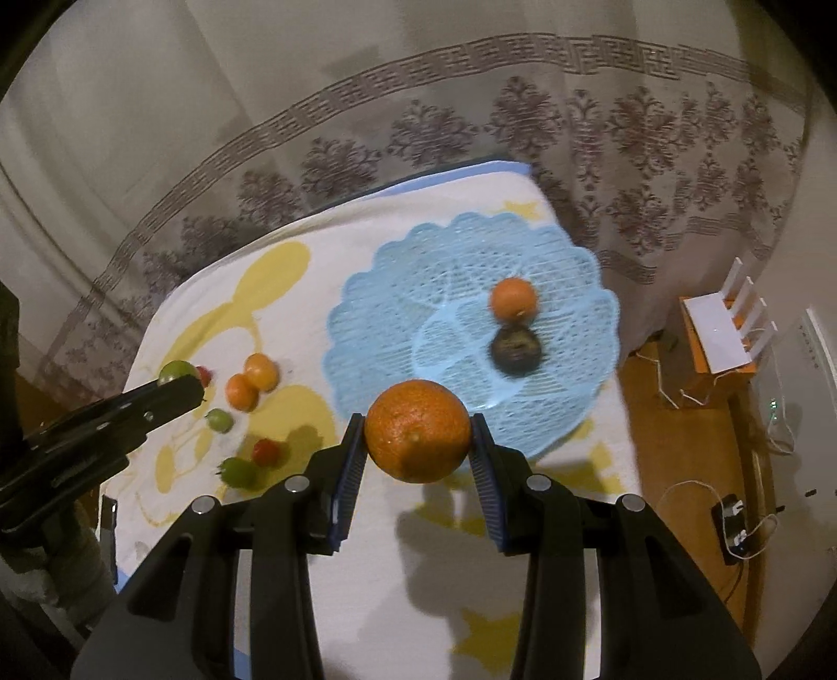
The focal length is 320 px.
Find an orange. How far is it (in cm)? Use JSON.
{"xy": [417, 436], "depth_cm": 10.3}
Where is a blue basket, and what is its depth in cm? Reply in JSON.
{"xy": [365, 335], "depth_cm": 26.9}
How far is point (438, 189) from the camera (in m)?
0.388
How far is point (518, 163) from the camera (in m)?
0.396
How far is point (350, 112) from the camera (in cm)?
37.6
